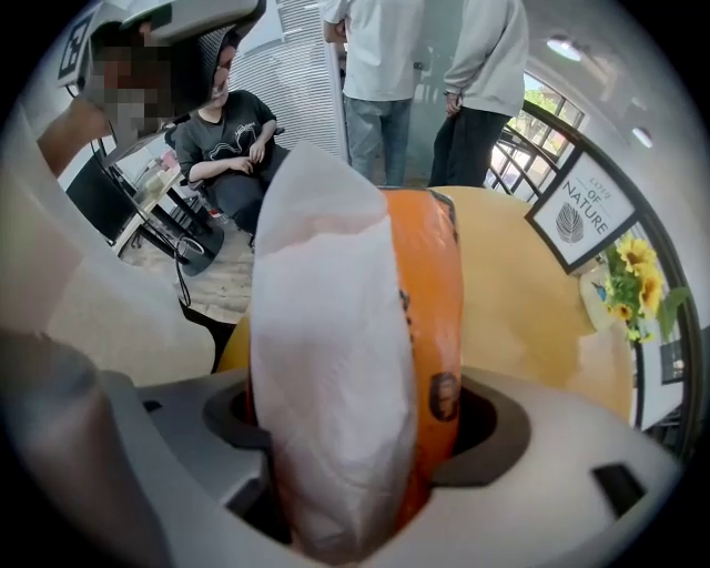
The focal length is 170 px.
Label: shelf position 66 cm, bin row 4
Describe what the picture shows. A fisheye view of a bright room shows a grey gripper around an orange and white plastic packet, with a table, a framed print, yellow flowers and several people beyond it.
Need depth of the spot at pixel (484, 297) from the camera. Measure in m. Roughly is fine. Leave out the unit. 0.20
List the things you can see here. There is an orange and white packet, a grey gripper, a wooden table, a framed sign, yellow flowers, a seated person, two standing people, window blinds and a desk.
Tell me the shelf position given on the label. 66 cm
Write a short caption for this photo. A gripper holds an orange and white packet over a round wooden table while people sit and stand nearby.
